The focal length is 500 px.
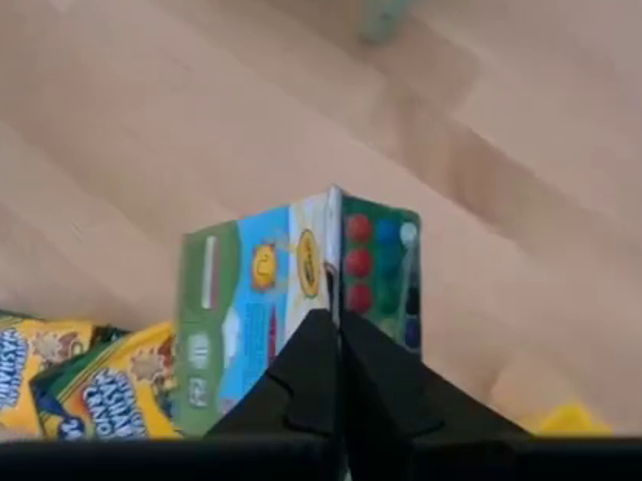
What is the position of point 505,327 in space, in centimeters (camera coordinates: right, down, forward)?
(11.4, 5.4, 31.7)

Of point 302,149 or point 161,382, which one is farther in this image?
point 302,149

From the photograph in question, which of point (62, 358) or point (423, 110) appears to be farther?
point (423, 110)

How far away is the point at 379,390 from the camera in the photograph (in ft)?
0.23

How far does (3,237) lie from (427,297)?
0.991 ft

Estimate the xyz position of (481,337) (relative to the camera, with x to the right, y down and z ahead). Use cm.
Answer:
(9.9, 6.1, 31.6)

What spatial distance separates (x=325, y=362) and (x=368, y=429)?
0.01 m

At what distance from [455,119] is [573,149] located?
3.05 inches

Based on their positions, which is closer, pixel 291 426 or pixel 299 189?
pixel 291 426

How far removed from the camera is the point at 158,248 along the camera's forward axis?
1.127ft

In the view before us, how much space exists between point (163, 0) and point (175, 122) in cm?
9.9

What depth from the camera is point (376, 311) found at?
0.379 ft

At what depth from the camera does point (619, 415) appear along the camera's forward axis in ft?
0.99

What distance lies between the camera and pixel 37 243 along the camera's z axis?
349mm

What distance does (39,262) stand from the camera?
34.6 centimetres

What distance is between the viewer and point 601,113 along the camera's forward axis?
13.42 inches

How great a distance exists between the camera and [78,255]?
34.6 centimetres
